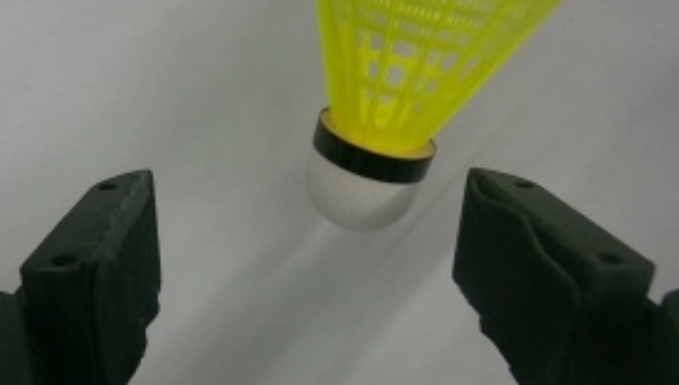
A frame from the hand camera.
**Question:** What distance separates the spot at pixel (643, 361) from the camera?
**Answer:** Close to 0.077 metres.

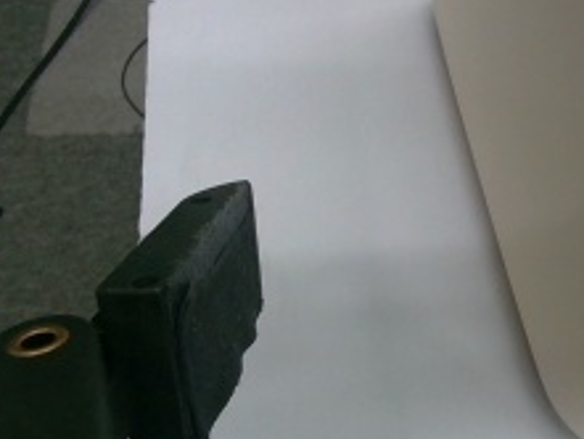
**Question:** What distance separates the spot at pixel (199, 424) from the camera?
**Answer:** Close to 0.082 metres.

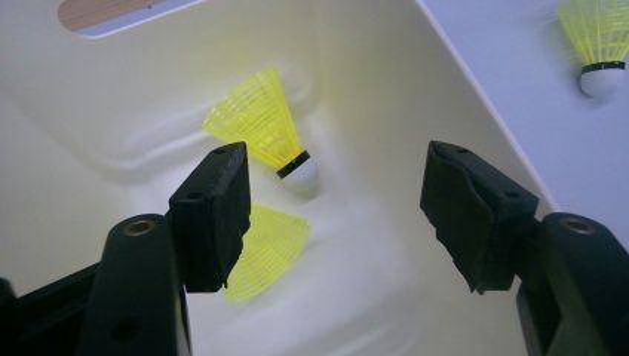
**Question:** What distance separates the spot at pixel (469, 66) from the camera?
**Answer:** Close to 0.282 metres.

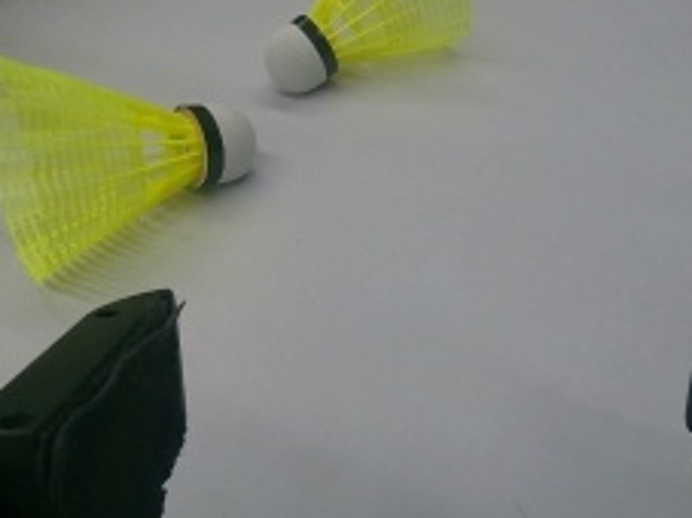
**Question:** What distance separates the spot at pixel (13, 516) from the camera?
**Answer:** Close to 0.063 metres.

